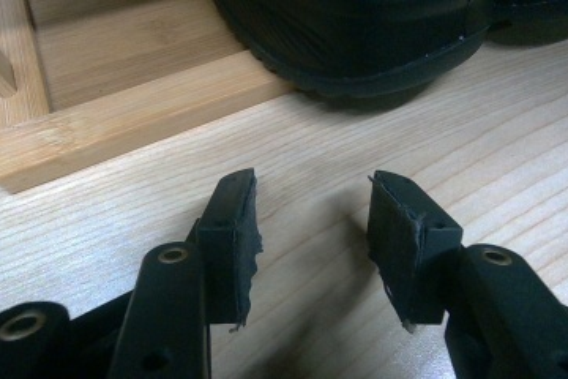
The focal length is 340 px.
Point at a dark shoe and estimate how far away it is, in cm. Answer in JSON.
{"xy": [352, 48], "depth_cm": 10.1}
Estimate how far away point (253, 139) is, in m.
0.129
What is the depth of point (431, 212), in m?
0.073
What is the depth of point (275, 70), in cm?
12.7
